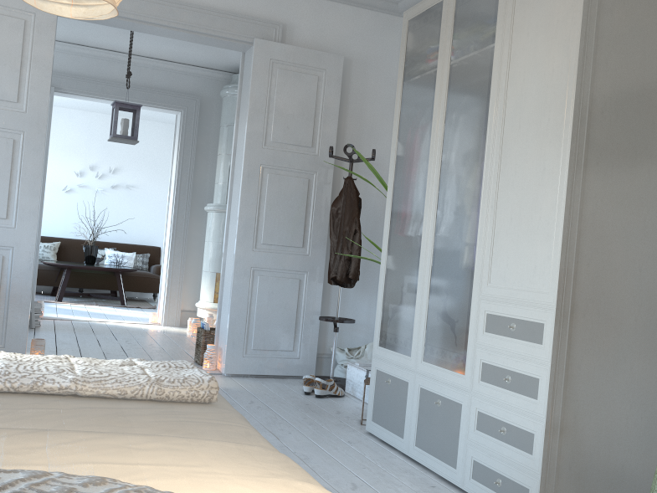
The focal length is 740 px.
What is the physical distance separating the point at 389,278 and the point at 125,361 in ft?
15.3

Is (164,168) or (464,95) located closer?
(464,95)

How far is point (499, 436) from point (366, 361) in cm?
258

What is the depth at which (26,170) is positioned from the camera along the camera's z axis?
4645mm

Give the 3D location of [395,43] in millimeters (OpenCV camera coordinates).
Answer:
(507, -1530, 5622)

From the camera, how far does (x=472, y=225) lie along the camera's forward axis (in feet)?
16.6

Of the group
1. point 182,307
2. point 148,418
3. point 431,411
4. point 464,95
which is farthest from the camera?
point 182,307

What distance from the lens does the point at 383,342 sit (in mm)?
6397

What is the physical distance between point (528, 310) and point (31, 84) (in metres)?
3.48

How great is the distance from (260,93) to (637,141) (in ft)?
10.1

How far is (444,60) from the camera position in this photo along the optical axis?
133 inches

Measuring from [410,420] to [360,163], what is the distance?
259 cm

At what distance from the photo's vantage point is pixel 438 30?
6.41m

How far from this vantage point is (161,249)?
1194cm

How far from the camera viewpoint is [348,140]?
216 inches

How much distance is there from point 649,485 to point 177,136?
6.48 m

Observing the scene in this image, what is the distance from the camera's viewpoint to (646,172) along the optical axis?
2.61 metres

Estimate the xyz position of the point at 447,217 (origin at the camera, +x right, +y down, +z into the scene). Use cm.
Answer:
(87, -21, 543)

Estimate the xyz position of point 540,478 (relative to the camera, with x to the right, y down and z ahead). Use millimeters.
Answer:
(712, 779, 2470)

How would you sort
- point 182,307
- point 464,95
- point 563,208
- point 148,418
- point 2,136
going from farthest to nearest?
point 182,307 > point 464,95 > point 2,136 > point 563,208 > point 148,418

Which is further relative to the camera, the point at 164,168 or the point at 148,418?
the point at 164,168

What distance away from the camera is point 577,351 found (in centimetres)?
252

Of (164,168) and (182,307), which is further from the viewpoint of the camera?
(164,168)
